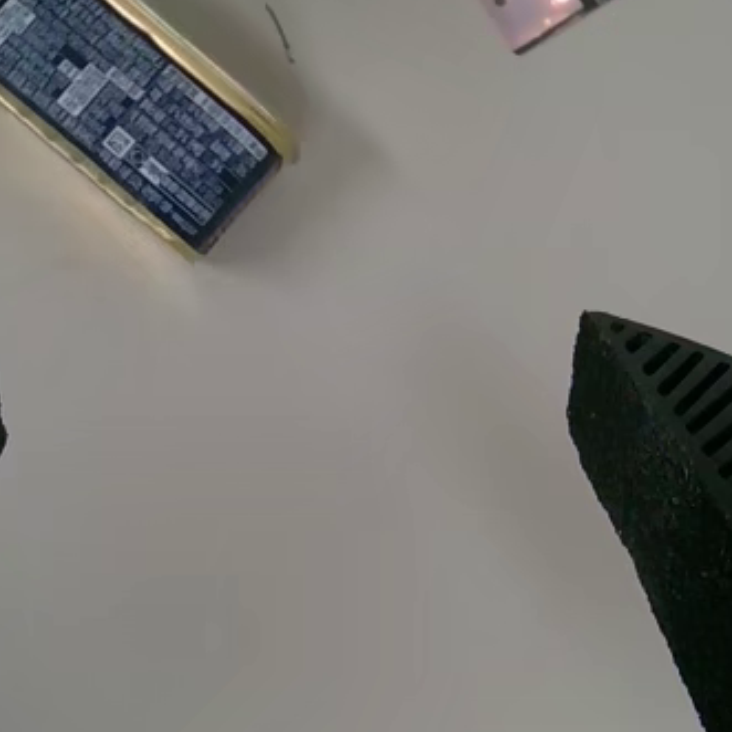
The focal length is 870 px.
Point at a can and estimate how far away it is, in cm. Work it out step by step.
Location: (74, 54)
Edge pixels: (70, 160), (180, 33)
Size in pixels = √((180 − 70)² + (160 − 33)²) = 168 px
True size ≈ 4.9 cm
Depth = focal length × true size ÷ size in pixels = 870 × 4.9 ÷ 168 = 25.4 cm
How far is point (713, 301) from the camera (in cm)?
32.9
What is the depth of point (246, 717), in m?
0.308
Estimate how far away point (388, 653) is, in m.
0.313
